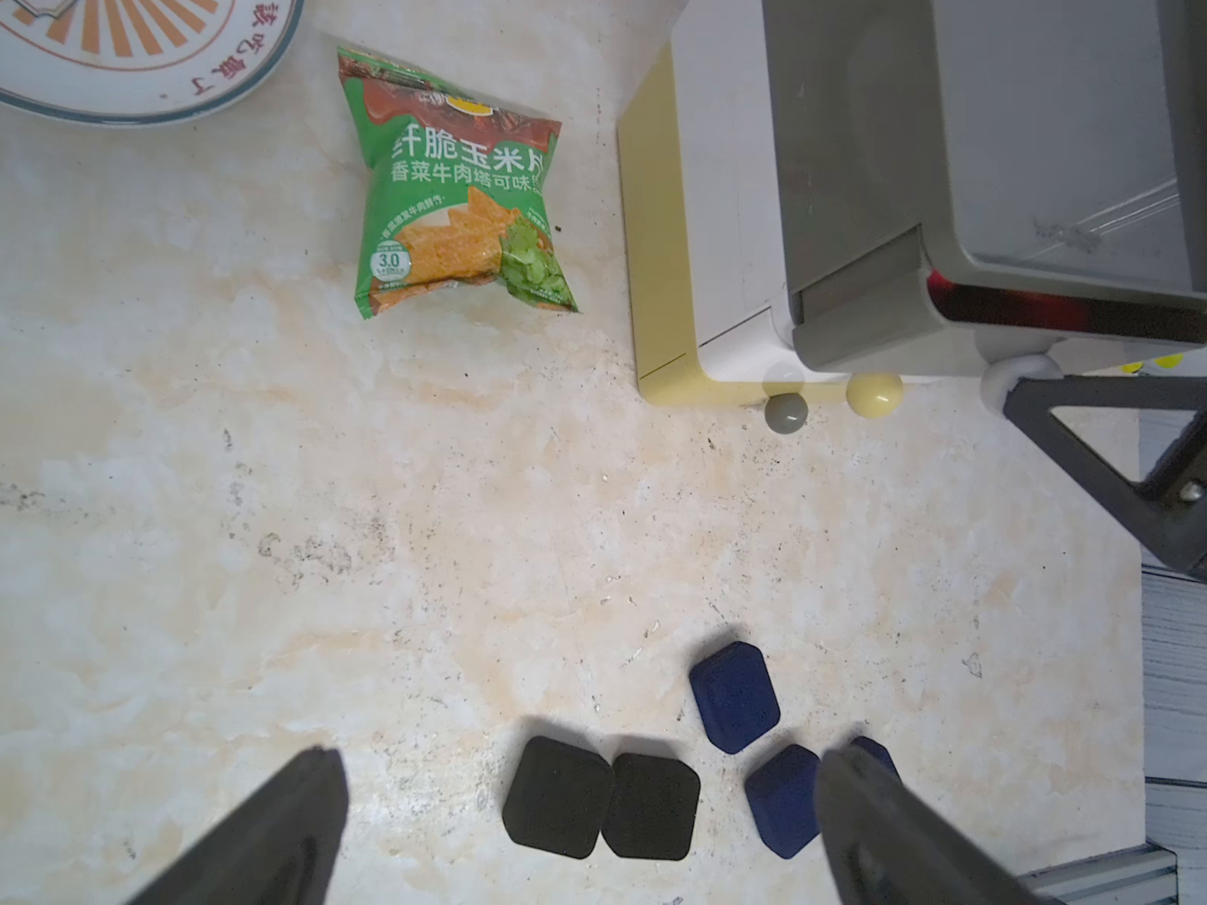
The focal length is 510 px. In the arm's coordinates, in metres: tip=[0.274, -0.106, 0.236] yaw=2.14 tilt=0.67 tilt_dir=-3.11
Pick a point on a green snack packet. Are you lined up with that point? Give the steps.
Green snack packet: at (458, 157)
Where the gripper would land, going straight down: (422, 600)
Gap right in the image ≈ 0.007 m
Gap up in the image ≈ 0.225 m
Image right, in the arm's axes = (cos(yaw), sin(yaw)) = (cos(2.14), sin(2.14)) = (-0.539, 0.842)
Image up, in the arm's axes = (-sin(yaw), cos(yaw)) = (-0.842, -0.539)
Move = gap right · image right + gap up · image up = 0.007 · (-0.539, 0.842) + 0.225 · (-0.842, -0.539) = (-0.193, -0.115) m
Target = tip + move = (0.274, -0.106) + (-0.193, -0.115) = (0.081, -0.221) m
Distance to move = √((-0.193)² + (-0.115)²) = 0.225 m
Lined up (within 0.02 m)? 0.225 ≥ 0.02, so no
